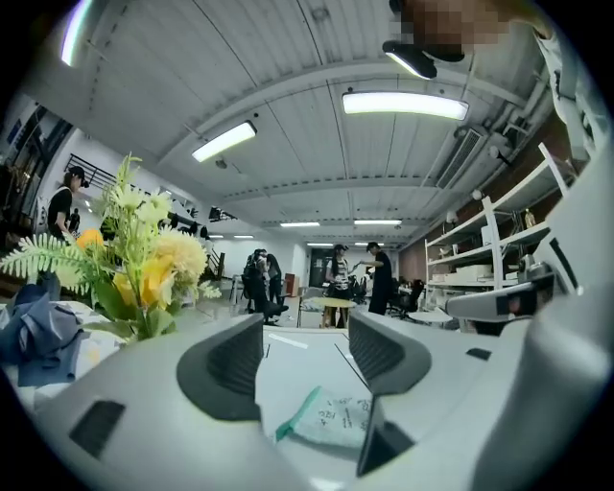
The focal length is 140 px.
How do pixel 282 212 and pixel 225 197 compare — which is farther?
pixel 282 212

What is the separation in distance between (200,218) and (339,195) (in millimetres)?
3431

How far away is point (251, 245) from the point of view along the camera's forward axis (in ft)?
15.704

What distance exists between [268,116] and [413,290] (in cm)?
443.4

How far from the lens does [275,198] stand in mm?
3640

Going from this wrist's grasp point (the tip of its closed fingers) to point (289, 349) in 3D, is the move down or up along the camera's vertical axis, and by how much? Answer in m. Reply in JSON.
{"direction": "down", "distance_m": 0.319}

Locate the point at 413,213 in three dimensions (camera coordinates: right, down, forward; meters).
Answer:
(2.918, -0.871, 3.451)

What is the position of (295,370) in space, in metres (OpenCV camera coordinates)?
(-0.032, 0.353, 0.330)

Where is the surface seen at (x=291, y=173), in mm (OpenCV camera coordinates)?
(-314, -1380, 2607)

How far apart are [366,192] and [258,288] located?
2831 mm

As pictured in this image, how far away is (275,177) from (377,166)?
6.364 feet

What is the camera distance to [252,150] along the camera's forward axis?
2045mm

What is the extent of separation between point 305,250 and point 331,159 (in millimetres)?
3385

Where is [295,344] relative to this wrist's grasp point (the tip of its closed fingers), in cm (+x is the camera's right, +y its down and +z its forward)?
(-5.2, 32.9, 37.8)

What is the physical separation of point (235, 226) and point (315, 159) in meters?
3.624

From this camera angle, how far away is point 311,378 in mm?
299

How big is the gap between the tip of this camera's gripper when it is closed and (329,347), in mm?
511

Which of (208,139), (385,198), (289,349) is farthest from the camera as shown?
(385,198)

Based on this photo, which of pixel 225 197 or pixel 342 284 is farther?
pixel 225 197

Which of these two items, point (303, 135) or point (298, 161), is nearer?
point (303, 135)

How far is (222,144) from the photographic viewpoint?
4.881ft

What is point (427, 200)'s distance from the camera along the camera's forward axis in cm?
276.8

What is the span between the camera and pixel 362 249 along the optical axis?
5.121 metres

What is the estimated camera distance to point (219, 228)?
4.575 meters

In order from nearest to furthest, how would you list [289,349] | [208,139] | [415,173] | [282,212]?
[289,349] → [208,139] → [415,173] → [282,212]

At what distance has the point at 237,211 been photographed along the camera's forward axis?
4087 millimetres

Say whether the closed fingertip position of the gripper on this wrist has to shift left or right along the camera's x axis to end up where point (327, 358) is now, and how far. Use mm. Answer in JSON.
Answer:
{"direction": "right", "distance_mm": 58}
